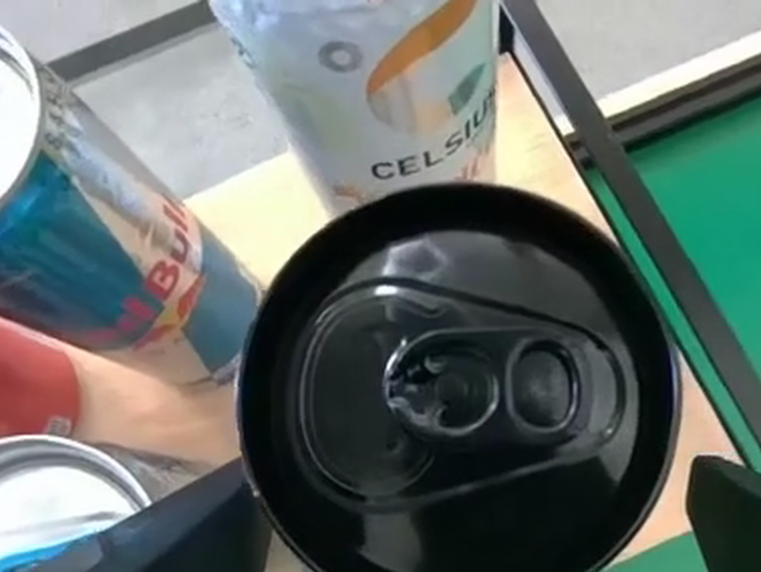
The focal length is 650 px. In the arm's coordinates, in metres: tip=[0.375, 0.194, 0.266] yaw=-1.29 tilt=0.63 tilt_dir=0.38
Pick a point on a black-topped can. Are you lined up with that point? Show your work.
Black-topped can: at (460, 393)
Where the gripper would land, going straight down: (484, 482)
Gap right in the picture ≈ -0.003 m
Gap up in the picture ≈ 0.009 m
Picture right, in the arm's axes = (cos(yaw), sin(yaw)) = (cos(-1.29), sin(-1.29)) = (0.277, -0.961)
Picture up, in the arm's axes = (-sin(yaw), cos(yaw)) = (0.961, 0.277)
Move = gap right · picture right + gap up · picture up = -0.003 · (0.277, -0.961) + 0.009 · (0.961, 0.277) = (0.008, 0.005) m
Target = tip + move = (0.375, 0.194) + (0.008, 0.005) = (0.383, 0.199) m
Distance to move = √(0.008² + 0.005²) = 0.009 m
Lined up (within 0.02 m)? 0.009 < 0.02, so yes
